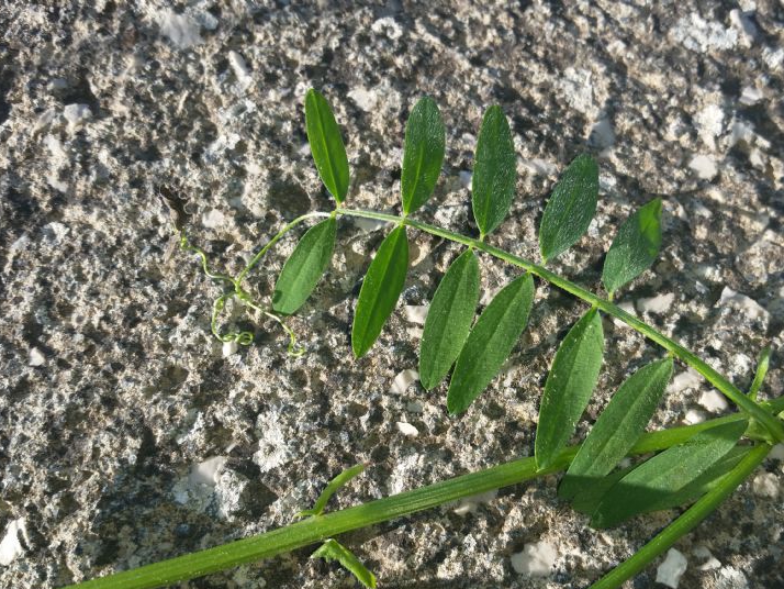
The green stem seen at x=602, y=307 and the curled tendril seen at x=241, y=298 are 2 inches apart.
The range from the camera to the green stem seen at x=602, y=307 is 7 inches.
